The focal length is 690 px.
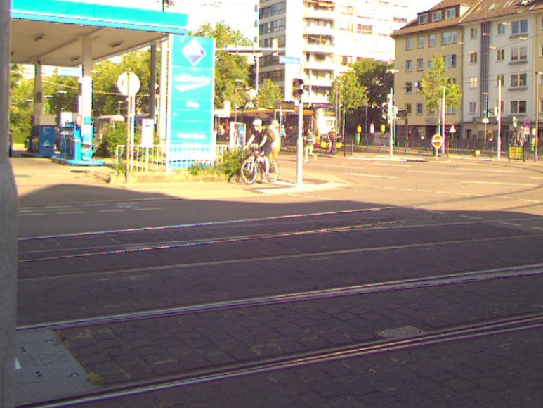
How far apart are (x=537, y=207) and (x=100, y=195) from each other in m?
8.75

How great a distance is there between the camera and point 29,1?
21.3 metres

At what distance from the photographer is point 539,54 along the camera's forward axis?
2758 inches

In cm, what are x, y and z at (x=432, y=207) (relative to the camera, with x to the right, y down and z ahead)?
(288, 4, 1240)

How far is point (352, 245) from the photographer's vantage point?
26.8 ft

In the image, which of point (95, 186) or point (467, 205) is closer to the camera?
point (467, 205)

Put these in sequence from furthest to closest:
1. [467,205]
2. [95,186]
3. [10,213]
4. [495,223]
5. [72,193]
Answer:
[95,186] → [72,193] → [467,205] → [10,213] → [495,223]

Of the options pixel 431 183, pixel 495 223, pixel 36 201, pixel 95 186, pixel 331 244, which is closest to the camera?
pixel 331 244

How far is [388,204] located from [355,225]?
9.32 ft

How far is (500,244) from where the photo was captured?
8.27m

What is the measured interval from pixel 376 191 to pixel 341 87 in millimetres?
60820

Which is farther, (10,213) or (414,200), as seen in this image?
(414,200)

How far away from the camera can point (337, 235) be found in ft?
28.9

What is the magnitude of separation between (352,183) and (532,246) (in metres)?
10.2

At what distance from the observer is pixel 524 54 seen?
7168 centimetres

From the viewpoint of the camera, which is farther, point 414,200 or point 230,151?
point 230,151

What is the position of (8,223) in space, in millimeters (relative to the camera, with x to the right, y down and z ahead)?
(-3692, 240, 9859)

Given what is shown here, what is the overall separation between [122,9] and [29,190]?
9579 millimetres

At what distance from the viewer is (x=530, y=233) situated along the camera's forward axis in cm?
917

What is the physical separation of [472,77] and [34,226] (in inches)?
2960

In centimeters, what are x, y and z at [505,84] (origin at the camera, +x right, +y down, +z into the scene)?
(2558, -1252, 7434)

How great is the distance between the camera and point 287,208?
11.9 metres

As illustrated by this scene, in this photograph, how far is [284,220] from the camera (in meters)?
10.1
